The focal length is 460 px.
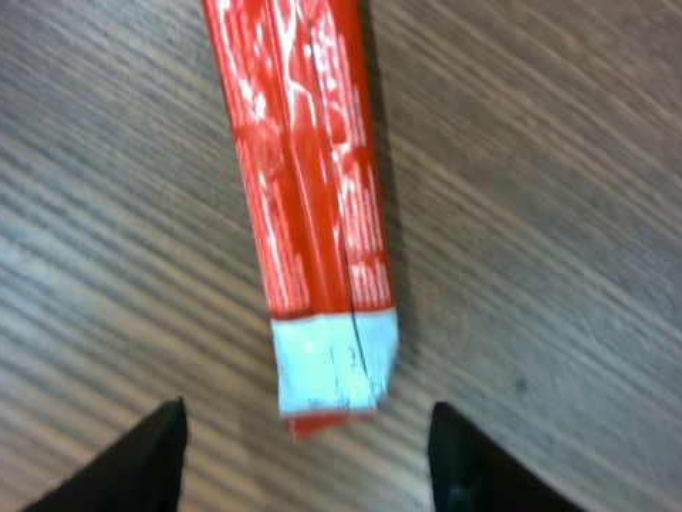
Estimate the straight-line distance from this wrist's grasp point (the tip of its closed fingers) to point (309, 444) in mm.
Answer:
29

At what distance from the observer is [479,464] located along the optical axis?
69 millimetres

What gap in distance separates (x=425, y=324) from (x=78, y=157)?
89 millimetres

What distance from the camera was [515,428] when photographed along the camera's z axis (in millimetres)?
118

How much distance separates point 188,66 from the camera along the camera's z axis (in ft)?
0.314

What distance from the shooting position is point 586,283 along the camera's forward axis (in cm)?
10.8

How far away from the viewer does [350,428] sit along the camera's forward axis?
11.8 cm

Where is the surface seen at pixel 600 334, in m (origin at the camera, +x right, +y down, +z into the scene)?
(0.060, 0.018, 0.111)

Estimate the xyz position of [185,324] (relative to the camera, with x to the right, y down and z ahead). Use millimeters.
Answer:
(-38, 17, 111)

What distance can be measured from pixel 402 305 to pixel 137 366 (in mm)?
69

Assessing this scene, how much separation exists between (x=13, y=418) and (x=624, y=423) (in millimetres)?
159

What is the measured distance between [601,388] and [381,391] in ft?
0.186

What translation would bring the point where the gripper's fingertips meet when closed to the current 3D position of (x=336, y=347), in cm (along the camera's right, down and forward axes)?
(0.6, -1.6, 0.0)

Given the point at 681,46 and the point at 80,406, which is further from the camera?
the point at 80,406

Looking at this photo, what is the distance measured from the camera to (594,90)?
0.098 metres

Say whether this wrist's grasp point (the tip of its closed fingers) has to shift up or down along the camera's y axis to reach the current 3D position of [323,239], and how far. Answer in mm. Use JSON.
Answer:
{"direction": "up", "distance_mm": 38}

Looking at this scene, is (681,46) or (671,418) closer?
(681,46)

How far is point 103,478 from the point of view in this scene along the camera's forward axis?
6.0 centimetres

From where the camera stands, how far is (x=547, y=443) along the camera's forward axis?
119mm

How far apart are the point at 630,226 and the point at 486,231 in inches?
1.21

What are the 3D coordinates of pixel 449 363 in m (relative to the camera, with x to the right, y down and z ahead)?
(0.026, 0.026, 0.113)

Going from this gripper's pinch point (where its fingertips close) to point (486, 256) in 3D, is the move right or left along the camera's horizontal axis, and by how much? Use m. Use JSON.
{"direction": "right", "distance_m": 0.040}

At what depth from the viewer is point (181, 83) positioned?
9.7cm

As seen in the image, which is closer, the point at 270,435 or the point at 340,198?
the point at 340,198
